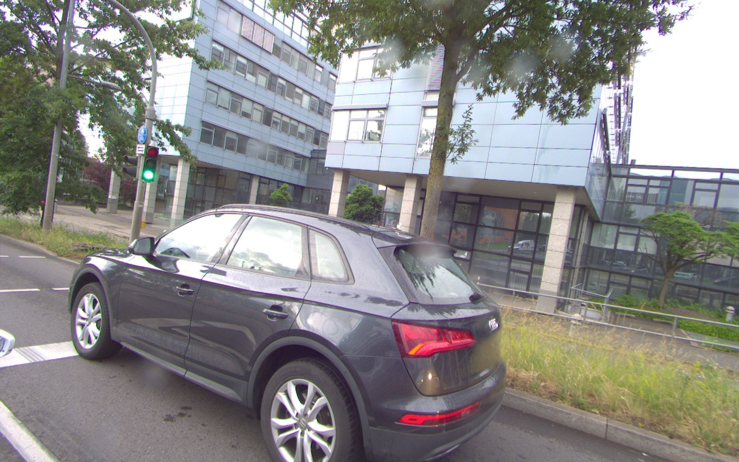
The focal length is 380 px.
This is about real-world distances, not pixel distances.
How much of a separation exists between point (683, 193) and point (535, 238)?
12.3 meters

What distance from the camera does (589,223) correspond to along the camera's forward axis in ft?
82.7

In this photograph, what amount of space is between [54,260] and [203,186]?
33.0 meters

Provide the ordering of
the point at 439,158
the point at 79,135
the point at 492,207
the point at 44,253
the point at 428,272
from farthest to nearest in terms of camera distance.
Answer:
the point at 492,207 > the point at 79,135 > the point at 44,253 > the point at 439,158 > the point at 428,272

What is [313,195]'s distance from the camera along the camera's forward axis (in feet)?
144

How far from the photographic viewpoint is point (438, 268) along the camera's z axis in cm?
331

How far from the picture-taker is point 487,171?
1752 centimetres

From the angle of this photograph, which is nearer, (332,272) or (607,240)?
(332,272)

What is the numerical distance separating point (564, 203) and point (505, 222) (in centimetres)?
698

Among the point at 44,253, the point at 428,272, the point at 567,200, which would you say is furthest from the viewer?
the point at 567,200

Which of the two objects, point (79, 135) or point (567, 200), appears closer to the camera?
point (567, 200)

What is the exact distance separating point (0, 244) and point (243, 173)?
27559mm

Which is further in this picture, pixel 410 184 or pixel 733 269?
pixel 733 269

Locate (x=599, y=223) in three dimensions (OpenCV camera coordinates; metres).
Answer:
(16.89, -1.29, 28.04)

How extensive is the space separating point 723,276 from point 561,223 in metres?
16.7

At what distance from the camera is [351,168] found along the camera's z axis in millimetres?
21813

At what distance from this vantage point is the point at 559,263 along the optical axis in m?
16.1

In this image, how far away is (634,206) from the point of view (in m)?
27.0

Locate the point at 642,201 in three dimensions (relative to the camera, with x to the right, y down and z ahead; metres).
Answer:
(19.21, -2.73, 26.88)

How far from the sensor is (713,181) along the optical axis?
24.6m

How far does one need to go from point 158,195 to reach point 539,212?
190ft

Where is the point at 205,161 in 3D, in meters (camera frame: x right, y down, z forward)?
(-14.66, -6.85, 33.67)

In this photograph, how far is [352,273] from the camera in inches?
94.9
